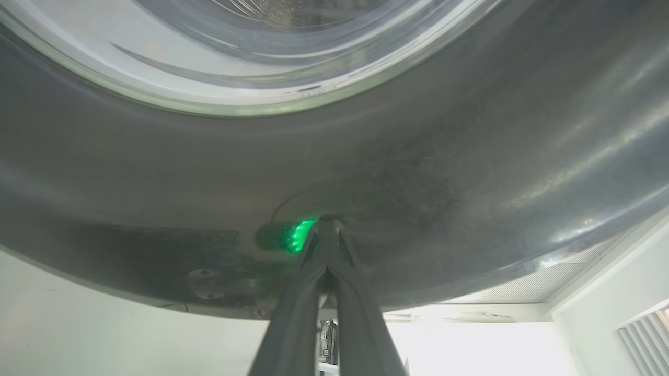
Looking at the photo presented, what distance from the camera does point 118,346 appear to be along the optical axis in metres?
0.488

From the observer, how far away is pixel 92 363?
432 millimetres

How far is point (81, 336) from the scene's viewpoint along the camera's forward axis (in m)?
0.418

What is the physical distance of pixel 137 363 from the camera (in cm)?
52.8

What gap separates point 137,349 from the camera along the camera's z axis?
53.2 cm

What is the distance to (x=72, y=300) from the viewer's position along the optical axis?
1.349 feet

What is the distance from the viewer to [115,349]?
1.579ft

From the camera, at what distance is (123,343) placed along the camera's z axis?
0.499 metres

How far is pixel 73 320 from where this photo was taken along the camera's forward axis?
40.9 centimetres
